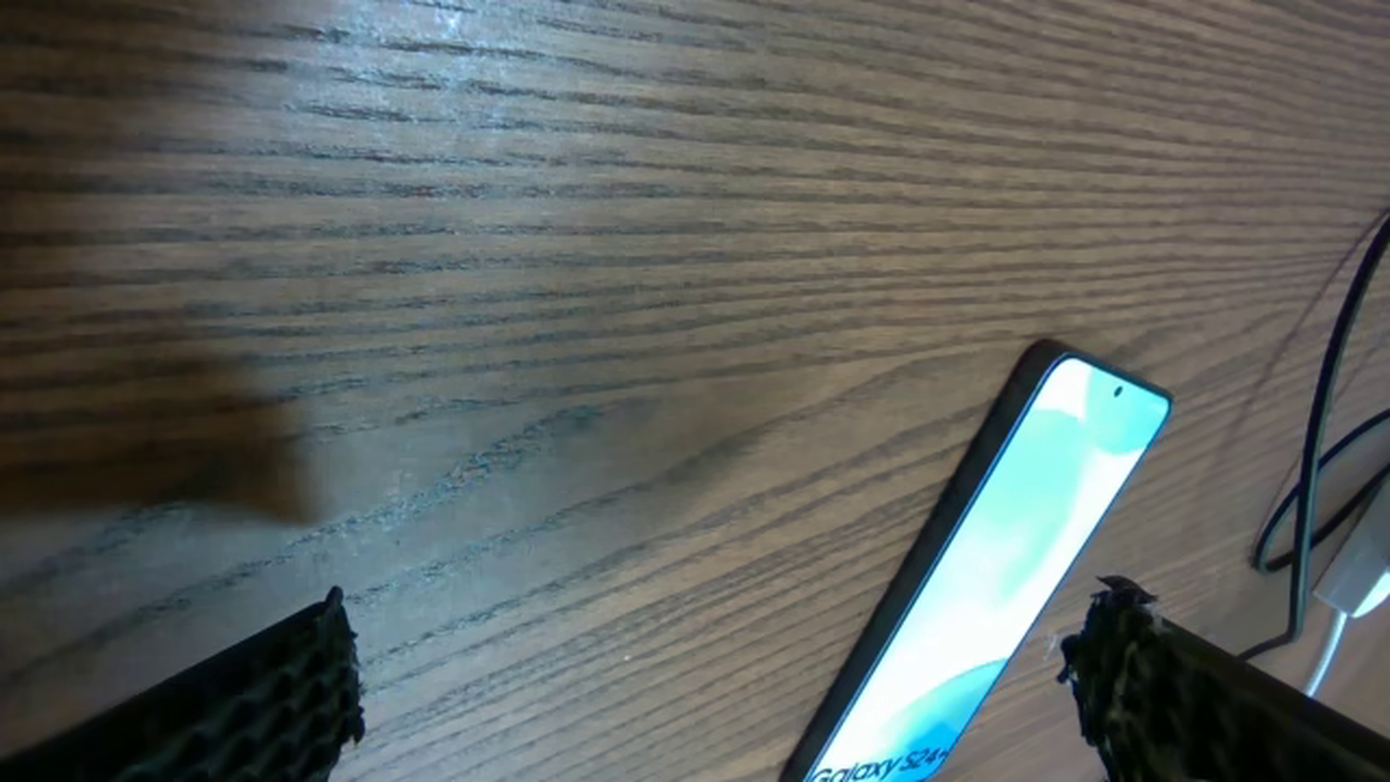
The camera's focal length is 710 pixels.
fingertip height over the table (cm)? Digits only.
4.1
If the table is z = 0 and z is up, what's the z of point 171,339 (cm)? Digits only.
0.0
